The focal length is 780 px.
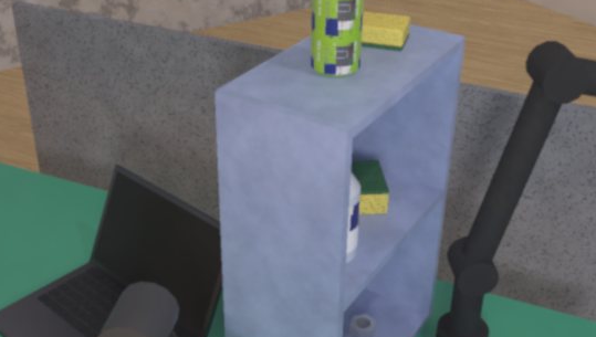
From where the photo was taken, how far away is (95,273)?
1401mm

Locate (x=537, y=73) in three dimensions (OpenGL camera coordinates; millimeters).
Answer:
(318, 126, -1021)

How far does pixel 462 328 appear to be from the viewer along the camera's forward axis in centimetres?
123.1

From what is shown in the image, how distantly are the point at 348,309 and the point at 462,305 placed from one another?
204mm

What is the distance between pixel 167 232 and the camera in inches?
51.64

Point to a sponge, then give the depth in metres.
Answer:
[370, 187], 1.118 metres

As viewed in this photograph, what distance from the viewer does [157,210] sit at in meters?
1.33

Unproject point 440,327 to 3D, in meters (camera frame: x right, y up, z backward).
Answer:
(0.228, -0.254, -1.255)

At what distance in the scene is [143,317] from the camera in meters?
0.74

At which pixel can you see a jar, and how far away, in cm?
(337,14), 90.1 cm

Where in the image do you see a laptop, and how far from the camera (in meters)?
(117, 260), 1.385 meters

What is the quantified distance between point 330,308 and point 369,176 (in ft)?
0.83

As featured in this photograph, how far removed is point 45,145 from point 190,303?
0.97 meters

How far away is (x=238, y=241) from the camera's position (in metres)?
1.00

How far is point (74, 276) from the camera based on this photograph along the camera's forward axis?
139.3 centimetres

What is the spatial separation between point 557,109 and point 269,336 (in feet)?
1.61

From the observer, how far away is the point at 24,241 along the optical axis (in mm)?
1500

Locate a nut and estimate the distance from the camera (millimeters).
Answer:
[363, 332], 1248 millimeters
